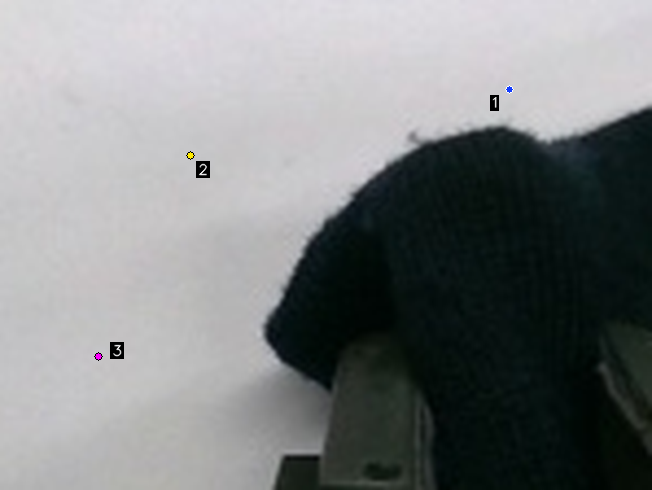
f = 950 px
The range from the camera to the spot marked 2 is 14.5 centimetres.
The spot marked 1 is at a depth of 16.0 centimetres.
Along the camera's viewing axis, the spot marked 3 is 12.2 centimetres out.
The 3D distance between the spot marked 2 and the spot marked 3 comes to 3.7 centimetres.
